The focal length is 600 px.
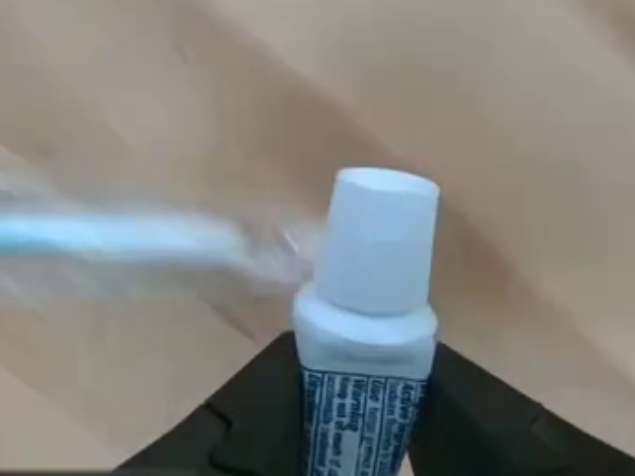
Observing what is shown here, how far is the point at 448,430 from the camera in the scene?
0.079 metres

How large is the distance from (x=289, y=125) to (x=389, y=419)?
58mm

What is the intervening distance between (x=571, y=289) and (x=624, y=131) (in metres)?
0.032

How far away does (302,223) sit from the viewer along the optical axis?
0.121 metres

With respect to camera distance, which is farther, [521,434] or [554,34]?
[554,34]

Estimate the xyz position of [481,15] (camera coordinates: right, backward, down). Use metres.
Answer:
(0.029, -0.108, -0.040)

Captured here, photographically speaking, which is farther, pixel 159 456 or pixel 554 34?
pixel 554 34

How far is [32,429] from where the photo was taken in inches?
5.61

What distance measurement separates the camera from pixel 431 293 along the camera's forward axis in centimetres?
12.3

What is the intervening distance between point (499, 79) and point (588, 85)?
1.6cm

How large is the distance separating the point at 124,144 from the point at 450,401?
8.1cm

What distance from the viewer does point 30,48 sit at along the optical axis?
11.7 cm

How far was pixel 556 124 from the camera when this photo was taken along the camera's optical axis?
0.112 metres

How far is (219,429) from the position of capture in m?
0.067

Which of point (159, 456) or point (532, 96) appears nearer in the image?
point (159, 456)

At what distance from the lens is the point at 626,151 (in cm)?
11.2

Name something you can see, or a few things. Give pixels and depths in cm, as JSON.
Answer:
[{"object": "small white capped toothpaste tube", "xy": [365, 315], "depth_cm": 8.7}]

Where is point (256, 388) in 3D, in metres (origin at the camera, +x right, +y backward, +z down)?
(-0.008, -0.079, 0.020)
